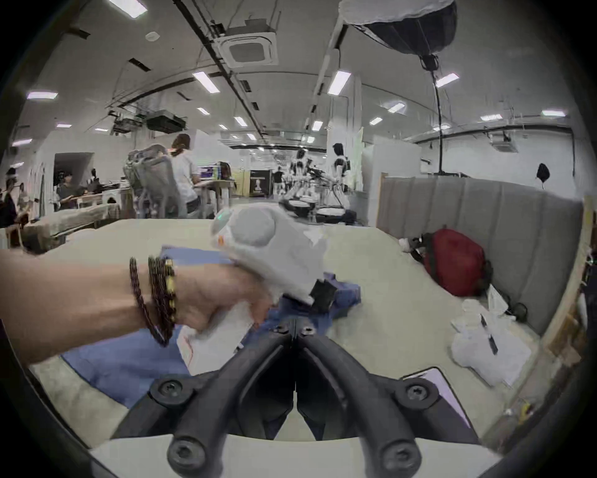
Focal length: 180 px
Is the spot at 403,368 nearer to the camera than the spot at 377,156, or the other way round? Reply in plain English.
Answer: Of the spot at 377,156 and the spot at 403,368, the camera is closer to the spot at 403,368.
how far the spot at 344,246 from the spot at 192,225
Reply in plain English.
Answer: Taking depth into account, the spot at 344,246 and the spot at 192,225 are 803 mm apart.
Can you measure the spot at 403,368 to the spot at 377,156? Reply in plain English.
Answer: Measured in 3D, the distance from the spot at 403,368 to the spot at 377,156 is 3276 mm.
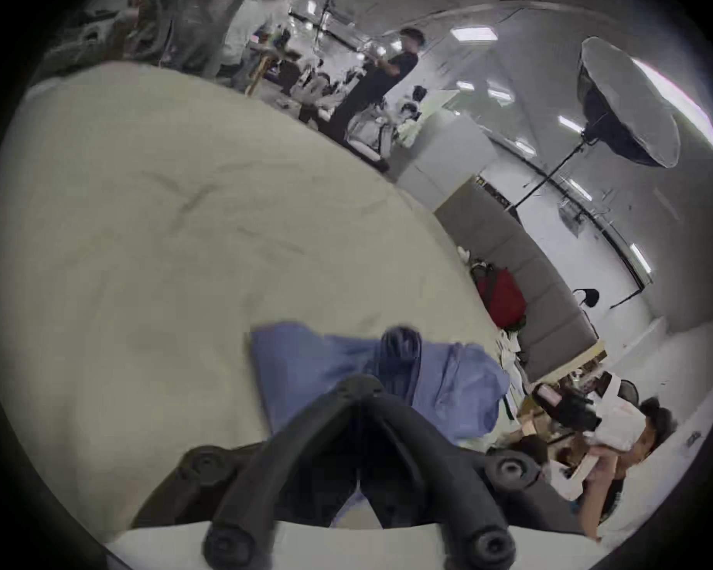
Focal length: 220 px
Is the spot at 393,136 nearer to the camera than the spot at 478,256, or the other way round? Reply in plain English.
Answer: Of the spot at 478,256 and the spot at 393,136, the camera is closer to the spot at 478,256.
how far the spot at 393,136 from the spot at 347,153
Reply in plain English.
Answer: Taking depth into account, the spot at 393,136 and the spot at 347,153 are 2401 mm apart.
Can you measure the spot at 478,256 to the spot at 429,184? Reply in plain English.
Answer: Measured in 3D, the distance from the spot at 478,256 to the spot at 429,184 is 2606 mm.
